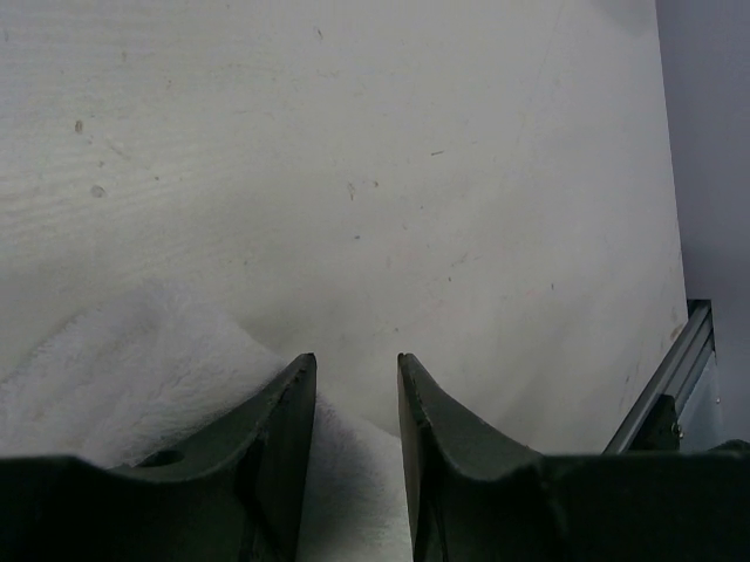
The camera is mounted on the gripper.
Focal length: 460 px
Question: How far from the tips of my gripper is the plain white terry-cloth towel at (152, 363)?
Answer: Roughly 61 mm

